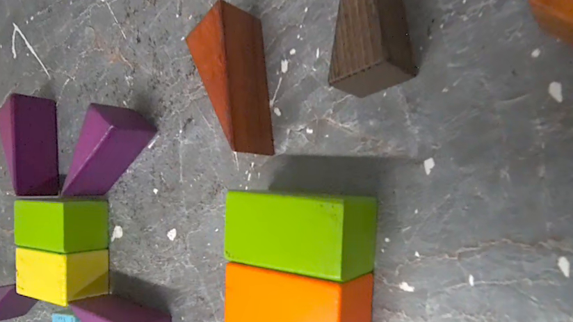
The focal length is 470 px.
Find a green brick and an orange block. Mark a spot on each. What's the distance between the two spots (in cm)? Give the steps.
Green brick: at (306, 234), depth ≈ 18.6 cm
Orange block: at (306, 316), depth ≈ 18.6 cm
Offset across the image ≈ 3.0 cm
Depth offset = 18.6 - 18.6 = 0.0 cm
Straight-line distance = √(offset across the image² + depth offset²) = √(3.0² + 0.0²) = 3.0 cm
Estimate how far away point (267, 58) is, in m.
0.233
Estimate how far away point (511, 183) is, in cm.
17.3
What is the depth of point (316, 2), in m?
0.217
